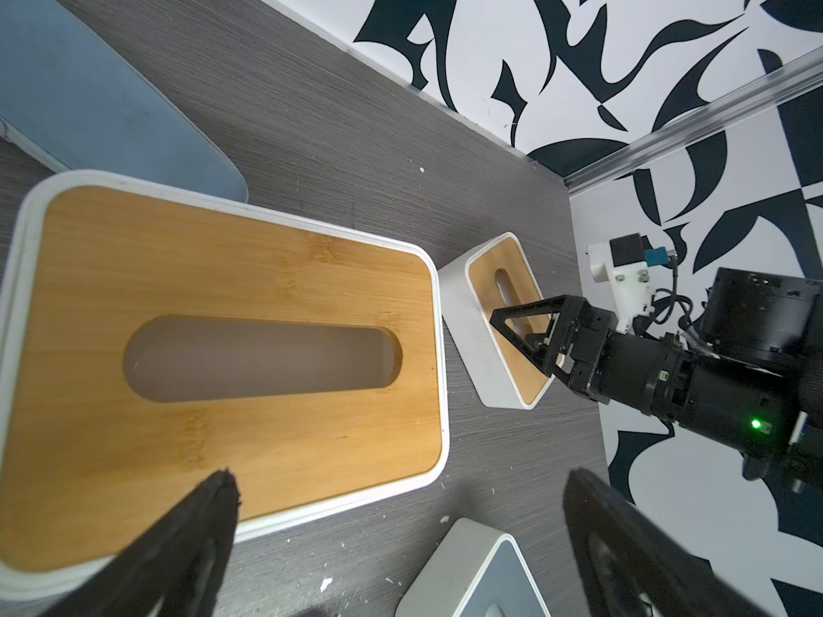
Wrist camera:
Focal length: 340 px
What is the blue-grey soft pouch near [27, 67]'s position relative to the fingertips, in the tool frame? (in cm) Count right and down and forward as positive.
(-21.8, -10.9, 17.7)
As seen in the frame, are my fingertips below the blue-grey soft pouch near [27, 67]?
yes
